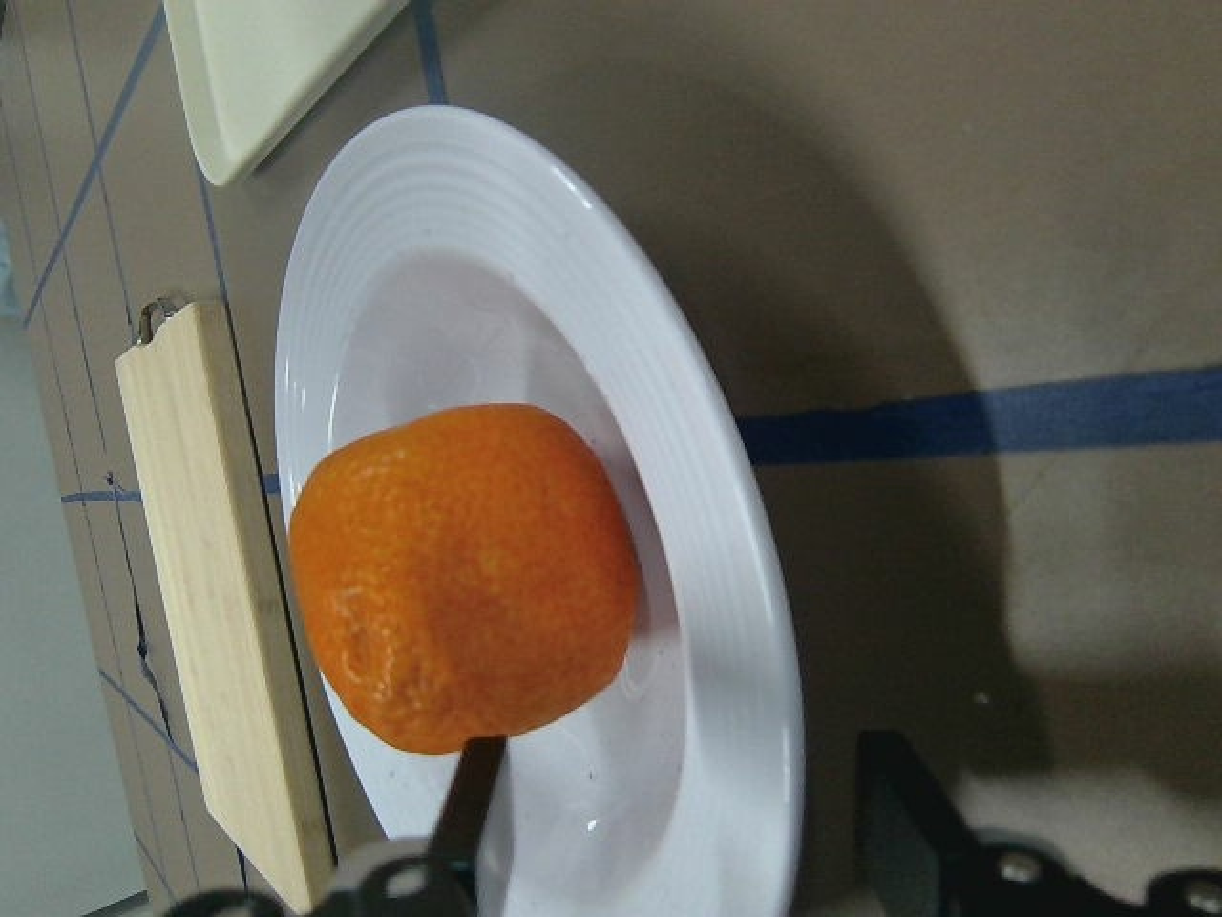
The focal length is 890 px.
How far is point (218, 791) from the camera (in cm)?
59.0
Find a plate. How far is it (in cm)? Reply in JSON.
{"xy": [464, 276], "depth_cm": 20.1}
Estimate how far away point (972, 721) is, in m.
0.146
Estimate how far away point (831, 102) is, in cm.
14.7
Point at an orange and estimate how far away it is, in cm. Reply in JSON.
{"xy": [468, 577], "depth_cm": 16.0}
